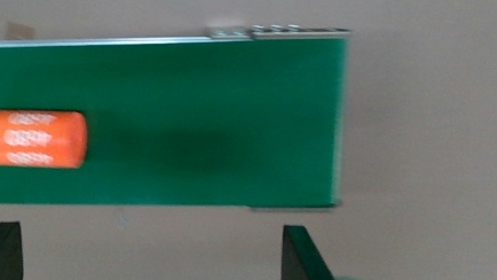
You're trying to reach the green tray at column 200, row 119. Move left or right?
Right for the green tray at column 200, row 119.
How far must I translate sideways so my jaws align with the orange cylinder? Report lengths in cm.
Approximately 12.9 cm left.
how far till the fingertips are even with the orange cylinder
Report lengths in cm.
19.0 cm from the fingertips.
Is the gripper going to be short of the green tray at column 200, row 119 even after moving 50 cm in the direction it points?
No
